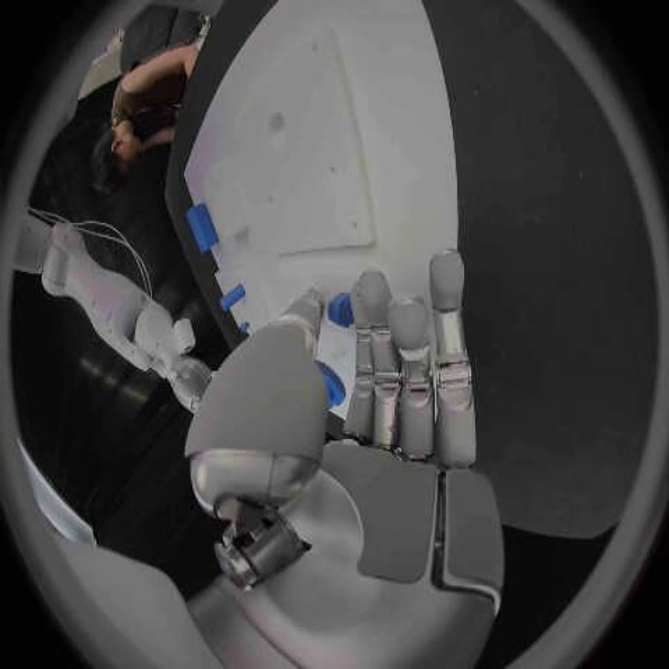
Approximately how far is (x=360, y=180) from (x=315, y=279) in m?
0.082

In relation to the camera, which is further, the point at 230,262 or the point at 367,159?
the point at 230,262

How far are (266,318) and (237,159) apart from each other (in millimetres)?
177

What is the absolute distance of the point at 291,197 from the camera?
0.125 m

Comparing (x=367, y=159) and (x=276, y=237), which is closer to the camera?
(x=367, y=159)

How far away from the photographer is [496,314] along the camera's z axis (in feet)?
0.298

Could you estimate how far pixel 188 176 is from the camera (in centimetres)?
22.0

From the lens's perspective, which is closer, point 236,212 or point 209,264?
point 236,212

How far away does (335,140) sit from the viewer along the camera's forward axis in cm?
8.6

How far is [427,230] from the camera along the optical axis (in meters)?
0.092

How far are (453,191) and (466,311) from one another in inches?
2.40

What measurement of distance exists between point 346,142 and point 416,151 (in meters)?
0.038

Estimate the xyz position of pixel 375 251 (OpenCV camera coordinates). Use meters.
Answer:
(0.025, -0.044, 0.118)

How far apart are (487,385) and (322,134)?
0.589ft

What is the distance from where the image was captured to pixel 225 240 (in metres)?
0.247

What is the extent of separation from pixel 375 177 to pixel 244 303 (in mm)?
260

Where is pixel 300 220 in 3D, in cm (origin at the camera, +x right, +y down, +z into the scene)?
(-2.8, -7.0, 13.3)

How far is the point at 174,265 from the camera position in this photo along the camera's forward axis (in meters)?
0.841

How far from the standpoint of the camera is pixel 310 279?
167 mm

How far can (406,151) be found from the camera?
0.249 feet

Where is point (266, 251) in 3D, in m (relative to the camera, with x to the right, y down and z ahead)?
(-0.076, -0.072, 0.188)

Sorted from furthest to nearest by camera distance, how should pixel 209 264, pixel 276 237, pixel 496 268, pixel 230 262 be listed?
pixel 209 264 → pixel 230 262 → pixel 276 237 → pixel 496 268

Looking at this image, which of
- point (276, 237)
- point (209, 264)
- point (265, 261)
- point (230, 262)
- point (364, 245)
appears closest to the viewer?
point (364, 245)
